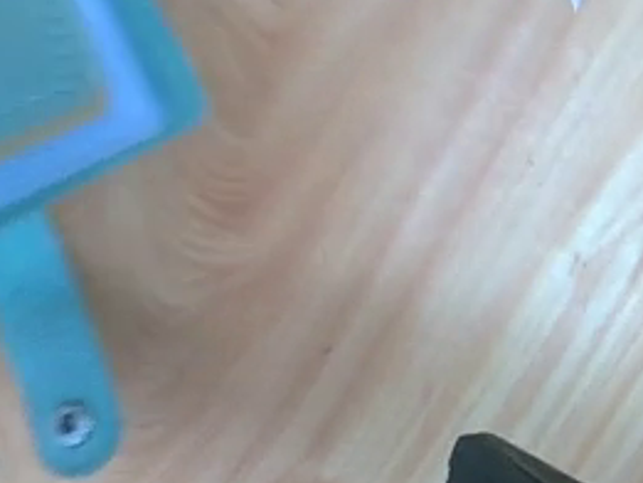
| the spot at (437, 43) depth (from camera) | 8.7 in |
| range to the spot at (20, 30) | 5.7 in |
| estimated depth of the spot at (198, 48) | 8.5 in |
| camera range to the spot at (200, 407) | 9.5 in |
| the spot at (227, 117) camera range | 8.7 in |
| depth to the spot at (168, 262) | 9.0 in |
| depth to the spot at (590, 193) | 9.2 in |
